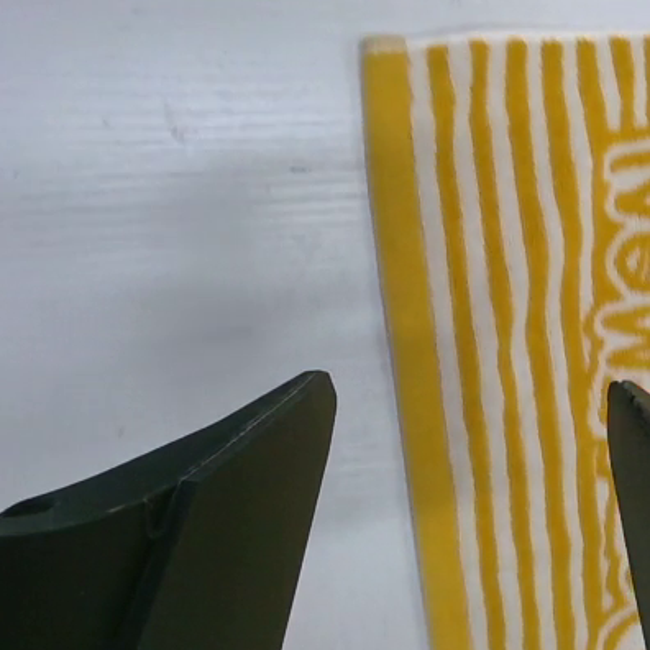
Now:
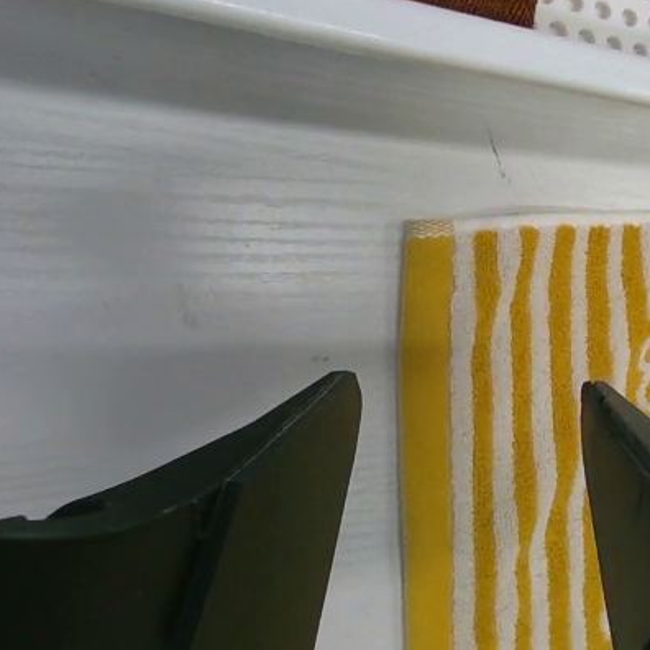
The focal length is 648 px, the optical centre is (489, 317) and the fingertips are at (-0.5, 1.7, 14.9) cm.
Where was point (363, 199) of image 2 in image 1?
[317, 20]
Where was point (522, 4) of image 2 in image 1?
out of view
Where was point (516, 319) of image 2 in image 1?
[475, 129]
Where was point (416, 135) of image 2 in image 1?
out of view
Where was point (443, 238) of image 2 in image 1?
[397, 54]
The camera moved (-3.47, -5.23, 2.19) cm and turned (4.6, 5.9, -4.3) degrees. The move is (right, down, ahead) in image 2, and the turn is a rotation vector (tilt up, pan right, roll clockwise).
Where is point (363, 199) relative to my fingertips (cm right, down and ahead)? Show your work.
Same point in image 1: (317, 20)
Lens distortion: small
Corrected for the turn = (317, 20) rotated by (-4.6, -5.9, 4.3) degrees = (272, 58)
Shift in y = 58 − 199 = -141 px
Pixels from centre = 58 − 317 = -259 px
Depth = (focal length × move down − pixels from centre × move ahead) / shift = (648 × (-5.23) − (-259) × 2.19) / (-141) = (-3389.04 − (-567.21)) / (-141) = -2821.83 / (-141) = 20.0 cm
Right of the camera = (x − centre x) × depth / focal length = (363 − 489) × 20.0 / 648 = -3.9 cm
Down from the camera = (y − centre y) × depth / focal length = (199 − 317) × 20.0 / 648 = -3.6 cm
Offset = (right, down, depth) − fingertips = (-3.9, -3.6, 20.0) − (-0.5, 1.7, 14.9) = (-3.4, -5.3, 5.1) cm
If I closed now, would that point be between the fingertips? no
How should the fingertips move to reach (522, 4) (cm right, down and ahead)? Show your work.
Same point in image 1: out of view, so can't triangulate
Estimated depth ≈ 14.4 cm
Right of the camera = (x − centre x) × depth / focal length = (522 − 489) × 14.4 / 648 = 0.7 cm
Down from the camera = (y − centre y) × depth / focal length = (4 − 317) × 14.4 / 648 = -7.0 cm
Offset = (right, down, depth) − fingertips = (0.7, -7.0, 14.4) − (-0.5, 1.7, 14.9) = (1.2, -8.7, -0.5) cm
If I closed now, would that point be between the fingertips? no
